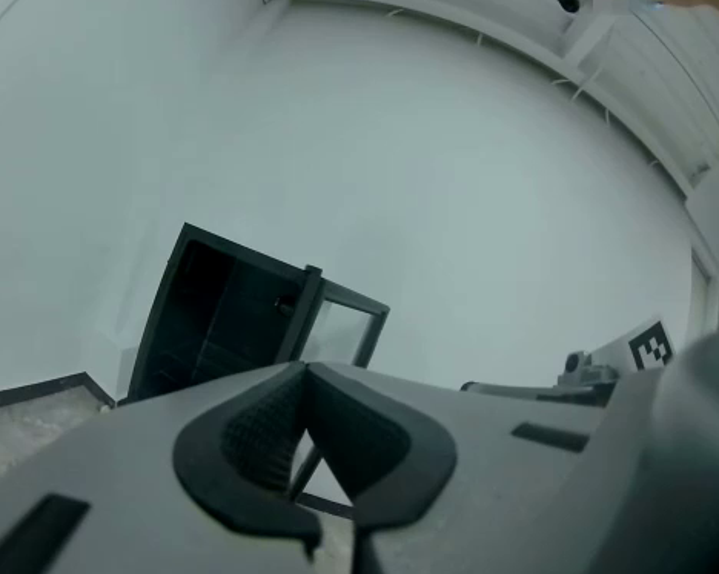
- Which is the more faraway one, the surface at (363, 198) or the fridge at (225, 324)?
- The surface at (363, 198)
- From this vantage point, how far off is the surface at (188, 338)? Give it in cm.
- 61.3 cm
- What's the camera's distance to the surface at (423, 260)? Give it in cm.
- 92.9 cm
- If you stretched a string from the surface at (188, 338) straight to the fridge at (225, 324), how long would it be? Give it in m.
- 0.148 m
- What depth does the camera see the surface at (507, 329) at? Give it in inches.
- 37.3 in
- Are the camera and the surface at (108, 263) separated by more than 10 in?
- Yes
